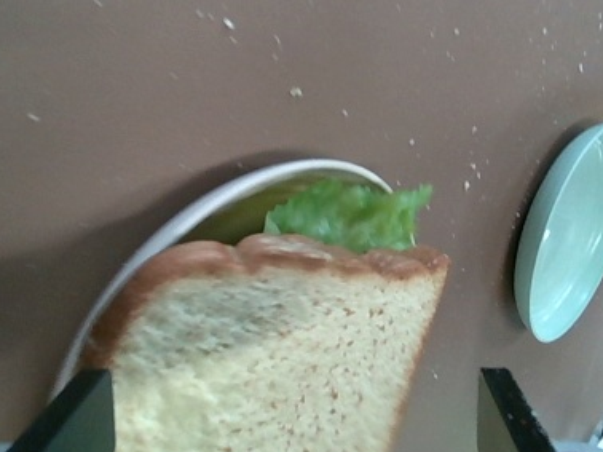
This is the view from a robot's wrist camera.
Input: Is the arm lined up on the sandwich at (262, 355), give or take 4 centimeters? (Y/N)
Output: Y
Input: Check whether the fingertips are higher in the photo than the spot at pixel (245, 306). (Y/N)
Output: N
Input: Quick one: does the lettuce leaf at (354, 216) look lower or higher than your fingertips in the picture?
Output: higher
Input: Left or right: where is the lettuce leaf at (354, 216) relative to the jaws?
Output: right
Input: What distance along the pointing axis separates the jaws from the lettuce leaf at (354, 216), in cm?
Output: 11.9 centimeters
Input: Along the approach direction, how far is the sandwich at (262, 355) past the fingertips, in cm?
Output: 4.5 centimeters
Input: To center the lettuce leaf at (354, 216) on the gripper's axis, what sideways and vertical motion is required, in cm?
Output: right 1.8 centimeters, up 2.1 centimeters
